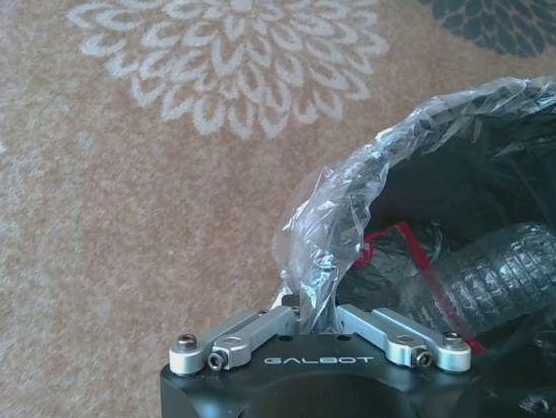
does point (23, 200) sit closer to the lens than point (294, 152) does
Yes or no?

yes

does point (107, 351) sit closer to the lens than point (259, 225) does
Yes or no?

yes

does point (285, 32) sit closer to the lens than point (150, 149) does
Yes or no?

no

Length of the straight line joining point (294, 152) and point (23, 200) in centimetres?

32 cm

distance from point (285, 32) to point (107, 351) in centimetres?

47 cm

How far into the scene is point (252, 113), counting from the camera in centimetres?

53 cm

